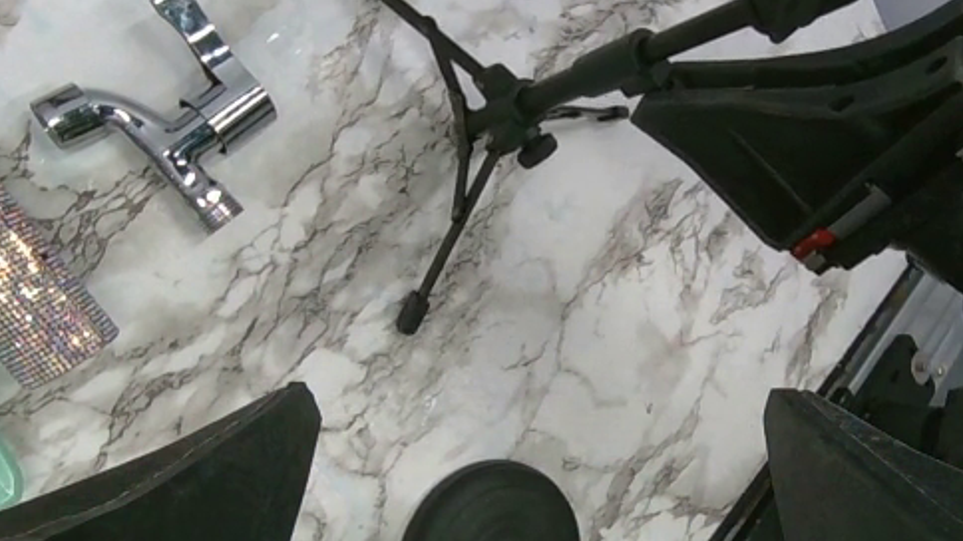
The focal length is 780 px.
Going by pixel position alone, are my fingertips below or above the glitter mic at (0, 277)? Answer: Below.
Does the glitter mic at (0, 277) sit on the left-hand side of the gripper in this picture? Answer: Yes.
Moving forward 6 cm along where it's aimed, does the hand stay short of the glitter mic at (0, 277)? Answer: Yes.
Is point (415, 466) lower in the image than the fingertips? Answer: Yes.
